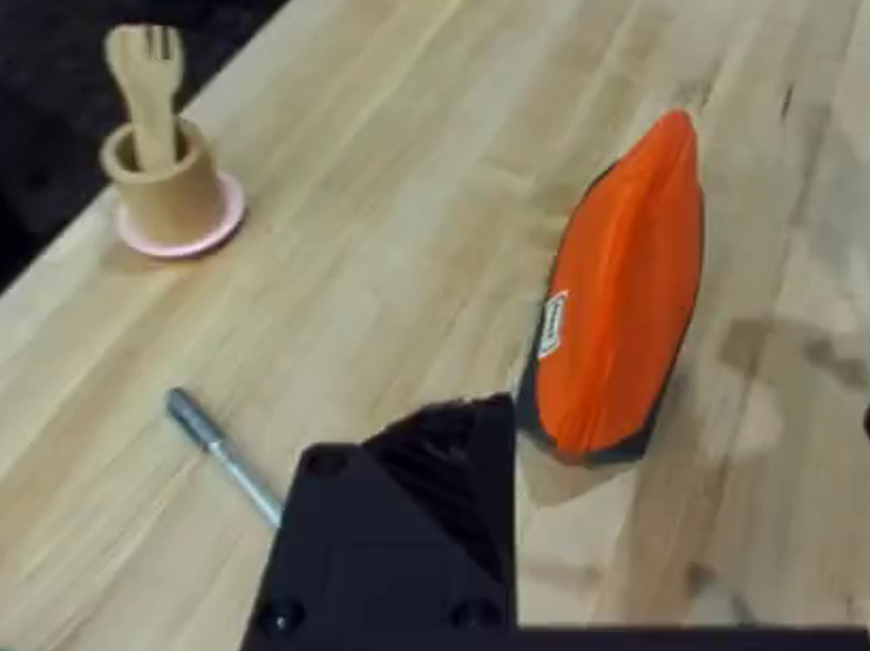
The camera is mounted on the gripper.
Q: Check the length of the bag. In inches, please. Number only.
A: 8.7
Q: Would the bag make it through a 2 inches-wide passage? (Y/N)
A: N
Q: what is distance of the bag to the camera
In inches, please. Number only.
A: 15.0
